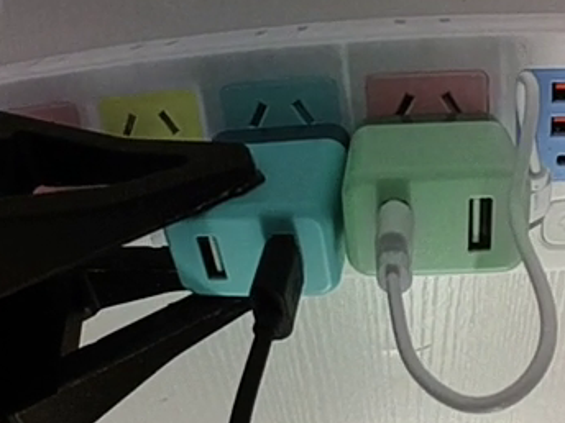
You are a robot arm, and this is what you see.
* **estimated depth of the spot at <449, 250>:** 0.13 m.
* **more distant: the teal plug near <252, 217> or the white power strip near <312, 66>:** The white power strip.
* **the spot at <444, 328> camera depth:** 0.21 m.
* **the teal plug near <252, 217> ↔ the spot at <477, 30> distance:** 0.08 m.
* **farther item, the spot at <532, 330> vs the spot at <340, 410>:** The spot at <340, 410>.
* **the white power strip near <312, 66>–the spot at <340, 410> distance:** 0.16 m.
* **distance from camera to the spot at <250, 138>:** 0.15 m.
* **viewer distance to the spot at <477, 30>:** 0.14 m.
